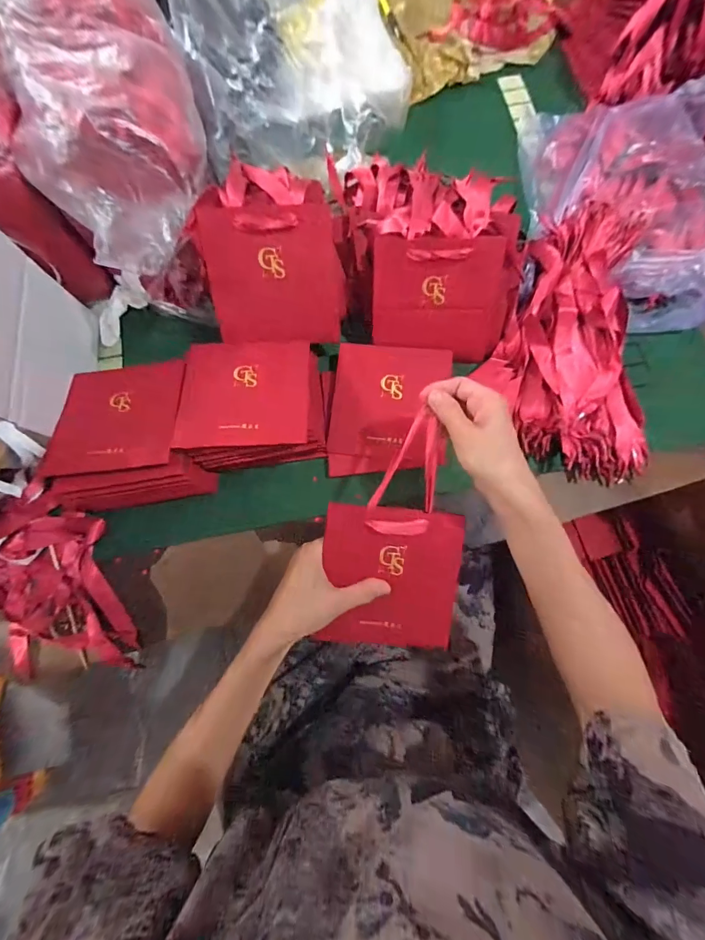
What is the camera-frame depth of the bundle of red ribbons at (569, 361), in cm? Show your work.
Edges: (594, 201), (599, 484)
True span across the line of sight: about 33.4 cm
Apparent span = sqrt((599 - 594)^2 + (484 - 201)^2) = 283 px
Focal length: about 370 px
Distance = focal length * true span / apparent span = 370 * 33.4 / 283 = 43.7 cm
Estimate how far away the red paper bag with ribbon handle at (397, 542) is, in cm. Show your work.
Edges: (422, 407), (402, 647)
True span across the line of sight: about 23.5 cm
Apparent span = sqrt((422 - 402)^2 + (647 - 407)^2) = 241 px
Distance = focal length * true span / apparent span = 370 * 23.5 / 241 = 36.1 cm
